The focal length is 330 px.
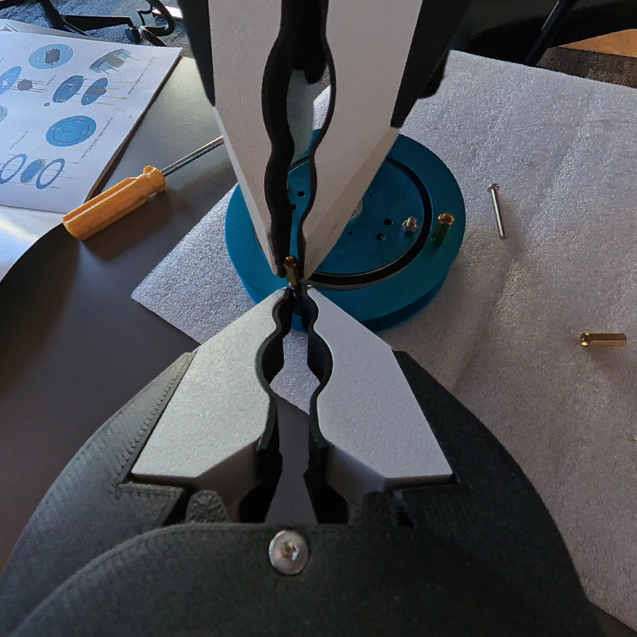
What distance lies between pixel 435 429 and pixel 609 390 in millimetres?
126

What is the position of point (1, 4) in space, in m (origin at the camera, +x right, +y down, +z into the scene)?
(-1.288, -1.276, 1.273)

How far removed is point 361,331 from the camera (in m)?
0.106

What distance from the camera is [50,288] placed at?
19.4 cm

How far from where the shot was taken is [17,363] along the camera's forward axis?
0.173 m

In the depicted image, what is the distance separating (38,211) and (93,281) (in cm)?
8.6

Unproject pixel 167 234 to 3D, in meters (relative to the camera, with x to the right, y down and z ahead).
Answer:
(-0.098, -0.055, 0.209)

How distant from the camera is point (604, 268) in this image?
17.8cm

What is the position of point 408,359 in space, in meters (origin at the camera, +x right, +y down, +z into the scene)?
(0.025, 0.011, 0.095)

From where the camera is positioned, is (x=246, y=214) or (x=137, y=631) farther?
(x=246, y=214)

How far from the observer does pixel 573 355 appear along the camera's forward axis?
0.159 meters

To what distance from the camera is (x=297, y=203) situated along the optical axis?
176 mm

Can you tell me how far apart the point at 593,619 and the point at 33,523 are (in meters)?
0.088

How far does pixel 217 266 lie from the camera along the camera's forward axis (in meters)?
0.192

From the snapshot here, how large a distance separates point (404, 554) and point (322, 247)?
103 mm

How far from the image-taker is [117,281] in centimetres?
19.4

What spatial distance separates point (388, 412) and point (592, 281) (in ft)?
0.523

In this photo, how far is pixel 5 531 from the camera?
0.453ft

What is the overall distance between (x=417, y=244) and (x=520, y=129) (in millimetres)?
137
